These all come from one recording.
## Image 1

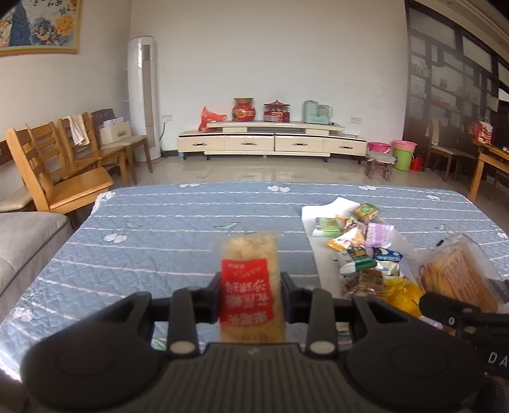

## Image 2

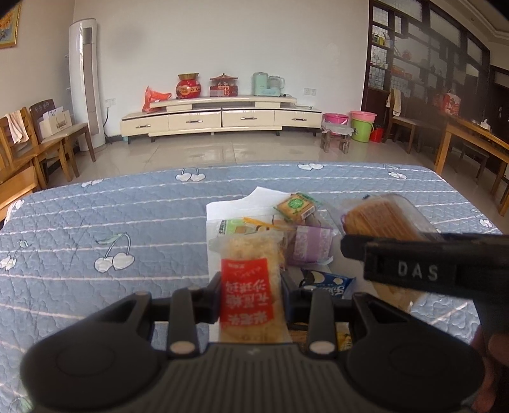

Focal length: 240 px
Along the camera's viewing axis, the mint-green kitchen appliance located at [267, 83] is 2.25 m out.
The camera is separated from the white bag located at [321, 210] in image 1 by 0.52 m.
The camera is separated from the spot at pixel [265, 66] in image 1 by 2.31 m.
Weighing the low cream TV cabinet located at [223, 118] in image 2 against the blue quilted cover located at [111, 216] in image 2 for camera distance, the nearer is the blue quilted cover.
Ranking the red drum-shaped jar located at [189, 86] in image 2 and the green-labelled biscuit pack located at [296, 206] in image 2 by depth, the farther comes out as the red drum-shaped jar.
